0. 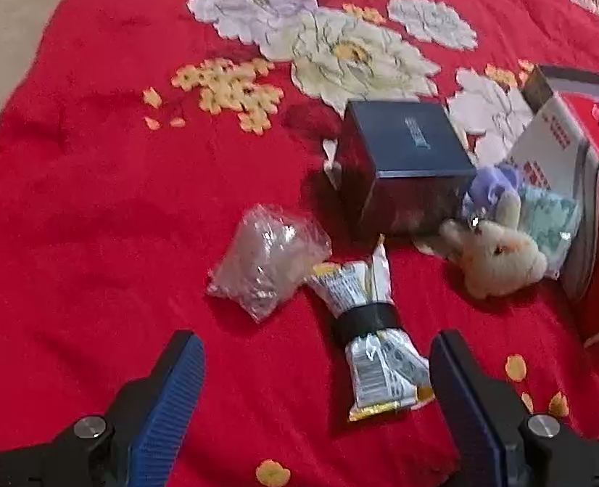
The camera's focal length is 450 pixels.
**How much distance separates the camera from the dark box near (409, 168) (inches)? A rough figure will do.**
10 inches

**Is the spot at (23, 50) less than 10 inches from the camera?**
nope

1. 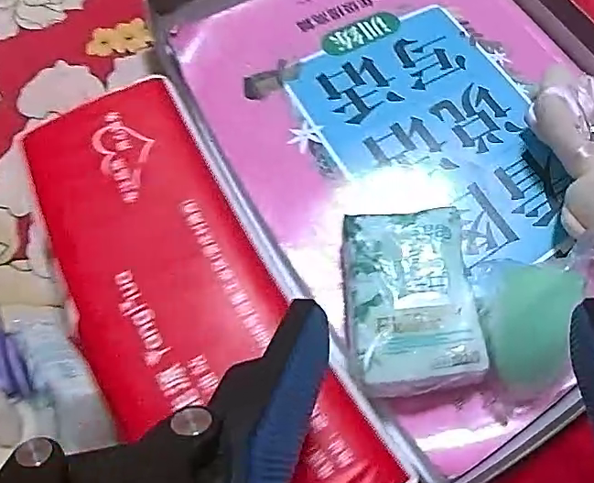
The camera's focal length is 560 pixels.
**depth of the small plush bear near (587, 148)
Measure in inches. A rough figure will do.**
10 inches

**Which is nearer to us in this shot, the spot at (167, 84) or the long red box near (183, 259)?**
the long red box near (183, 259)

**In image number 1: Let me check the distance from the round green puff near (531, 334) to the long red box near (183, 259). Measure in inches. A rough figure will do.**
5 inches

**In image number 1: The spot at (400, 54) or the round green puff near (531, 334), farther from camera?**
the spot at (400, 54)

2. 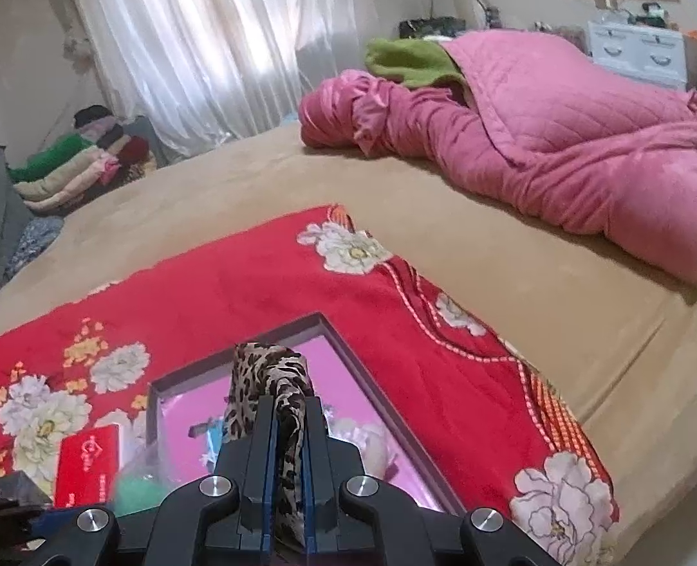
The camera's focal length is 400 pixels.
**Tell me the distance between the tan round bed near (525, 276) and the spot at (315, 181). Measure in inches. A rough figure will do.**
24 inches

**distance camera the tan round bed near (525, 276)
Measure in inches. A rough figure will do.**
19 inches

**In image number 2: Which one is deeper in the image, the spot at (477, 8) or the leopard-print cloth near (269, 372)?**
the spot at (477, 8)

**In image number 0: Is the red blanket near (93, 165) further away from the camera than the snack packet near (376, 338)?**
yep

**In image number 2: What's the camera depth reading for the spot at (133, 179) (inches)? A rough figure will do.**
71 inches

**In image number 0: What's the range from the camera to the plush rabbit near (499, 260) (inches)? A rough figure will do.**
11 inches

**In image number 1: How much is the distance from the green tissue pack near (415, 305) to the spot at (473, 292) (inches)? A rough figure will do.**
1 inch

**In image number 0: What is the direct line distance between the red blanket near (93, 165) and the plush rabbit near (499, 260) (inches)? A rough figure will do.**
11 inches

